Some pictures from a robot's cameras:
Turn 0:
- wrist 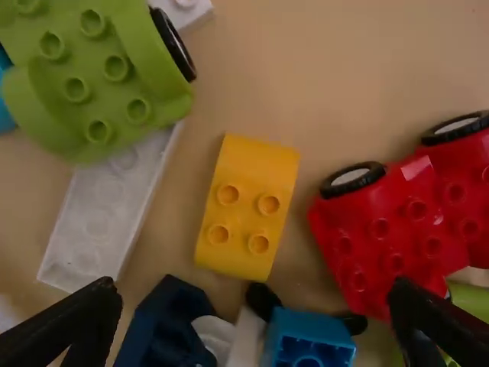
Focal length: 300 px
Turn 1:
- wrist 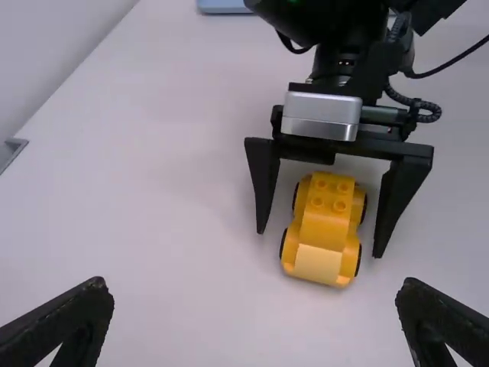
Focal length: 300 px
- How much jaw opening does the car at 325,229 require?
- It's about 4.9 cm across.
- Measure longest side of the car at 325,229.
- around 8.4 cm
